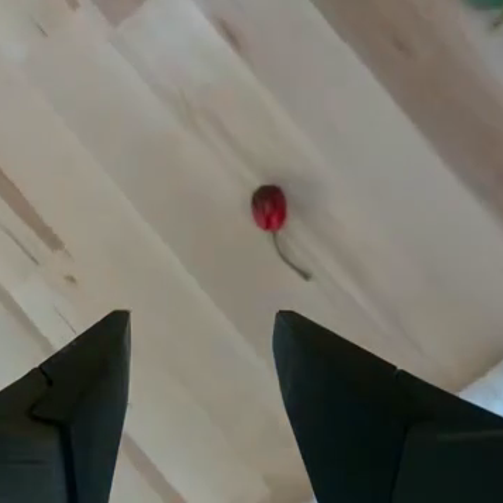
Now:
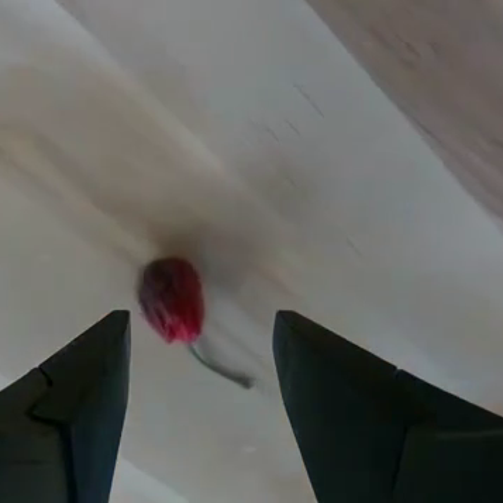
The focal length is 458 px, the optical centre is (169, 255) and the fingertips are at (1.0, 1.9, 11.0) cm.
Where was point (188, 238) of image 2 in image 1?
[281, 177]
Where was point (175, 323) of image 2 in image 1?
[270, 214]
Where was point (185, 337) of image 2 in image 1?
[274, 225]
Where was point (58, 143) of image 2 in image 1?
[221, 118]
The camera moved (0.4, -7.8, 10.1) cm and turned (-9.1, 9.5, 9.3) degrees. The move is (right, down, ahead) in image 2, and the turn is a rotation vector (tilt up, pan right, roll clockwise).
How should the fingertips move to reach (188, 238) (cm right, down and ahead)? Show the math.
Same point in image 1: (281, 177)
Lens distortion: small
Without the rotation = (281, 177) rotated by (9.1, -9.5, -9.3) degrees = (186, 91)
Disparity in y = 91 - 238 = -147 px
Pixels from centre = 91 - 255 = -164 px
Depth = (focal length · move down - pixels from centre · move ahead) / disparity = (458 · (-7.8) - (-164) · 10.1) / (-147) = (-3572.4 - (-1656.4)) / (-147) = -1916 / (-147) = 13.0 cm
Right of the camera = (x - centre x) · depth / focal length = (188 - 169) · 13.0 / 458 = 0.5 cm
Down from the camera = (y - centre y) · depth / focal length = (238 - 255) · 13.0 / 458 = -0.5 cm
From the fingertips = (right, down, depth) - fingertips = (0.5, -0.5, 13.0) - (1.0, 1.9, 11.0) = (-0.5, -2.4, 2.0) cm
Between the fingers? no
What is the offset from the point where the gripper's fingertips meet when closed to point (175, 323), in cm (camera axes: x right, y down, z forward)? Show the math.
Same point in image 1: (270, 214)
Lens distortion: small
Without the rotation = (270, 214) rotated by (9.1, -9.5, -9.3) degrees = (181, 131)
Disparity in y = 131 - 323 = -192 px
Pixels from centre = 131 - 255 = -124 px
Depth = (focal length · move down - pixels from centre · move ahead) / disparity = (458 · (-7.8) - (-124) · 10.1) / (-192) = (-3572.4 - (-1252.4)) / (-192) = -2320 / (-192) = 12.1 cm
Right of the camera = (x - centre x) · depth / focal length = (175 - 169) · 12.1 / 458 = 0.2 cm
Down from the camera = (y - centre y) · depth / focal length = (323 - 255) · 12.1 / 458 = 1.8 cm
From the fingertips = (right, down, depth) - fingertips = (0.2, 1.8, 12.1) - (1.0, 1.9, 11.0) = (-0.8, -0.1, 1.1) cm
Between the fingers? maybe
